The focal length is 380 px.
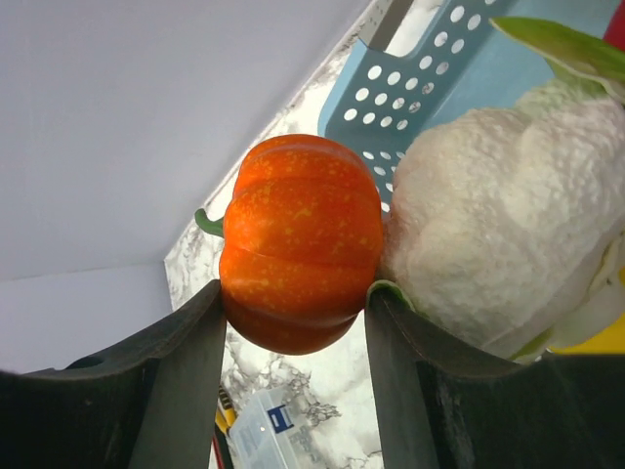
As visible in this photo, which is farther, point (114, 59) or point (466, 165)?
point (114, 59)

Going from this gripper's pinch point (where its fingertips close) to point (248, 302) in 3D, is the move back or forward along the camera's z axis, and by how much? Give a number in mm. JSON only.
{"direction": "back", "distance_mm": 33}

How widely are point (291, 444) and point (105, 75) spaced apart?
0.41 meters

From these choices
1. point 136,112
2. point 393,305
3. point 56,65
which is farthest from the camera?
point 136,112

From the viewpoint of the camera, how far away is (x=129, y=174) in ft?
1.68

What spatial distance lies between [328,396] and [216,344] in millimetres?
325

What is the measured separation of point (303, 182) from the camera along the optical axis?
0.384 ft

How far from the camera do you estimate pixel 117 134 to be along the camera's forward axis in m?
0.42

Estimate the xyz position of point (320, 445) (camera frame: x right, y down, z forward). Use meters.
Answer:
(0.006, 0.233, 0.426)

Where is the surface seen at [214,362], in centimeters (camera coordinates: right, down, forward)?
(-3.1, 3.8, 11.6)

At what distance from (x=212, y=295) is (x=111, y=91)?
326mm

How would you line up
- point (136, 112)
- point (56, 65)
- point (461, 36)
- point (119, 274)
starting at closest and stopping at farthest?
point (461, 36) → point (56, 65) → point (136, 112) → point (119, 274)

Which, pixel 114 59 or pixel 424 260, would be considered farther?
pixel 114 59

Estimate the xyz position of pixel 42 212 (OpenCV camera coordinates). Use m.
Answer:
(-0.394, -0.035, 0.548)

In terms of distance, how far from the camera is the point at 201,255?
26.87 inches

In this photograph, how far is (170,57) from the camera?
33.8 cm

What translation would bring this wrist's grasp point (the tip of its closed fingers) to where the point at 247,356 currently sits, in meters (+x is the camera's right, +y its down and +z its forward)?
(-0.093, 0.156, 0.413)

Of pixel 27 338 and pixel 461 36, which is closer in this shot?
pixel 461 36

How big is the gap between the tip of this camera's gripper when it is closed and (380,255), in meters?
0.04

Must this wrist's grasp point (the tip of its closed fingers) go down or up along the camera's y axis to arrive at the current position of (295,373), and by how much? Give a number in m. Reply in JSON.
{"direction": "down", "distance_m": 0.145}

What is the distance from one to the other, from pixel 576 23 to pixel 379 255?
17.7cm

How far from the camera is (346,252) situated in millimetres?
116

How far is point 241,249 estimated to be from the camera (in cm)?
11.8

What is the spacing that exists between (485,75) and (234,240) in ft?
0.68

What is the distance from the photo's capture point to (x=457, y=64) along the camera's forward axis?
0.24 metres

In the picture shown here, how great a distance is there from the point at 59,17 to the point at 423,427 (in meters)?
0.35

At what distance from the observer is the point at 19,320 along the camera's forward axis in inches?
30.05
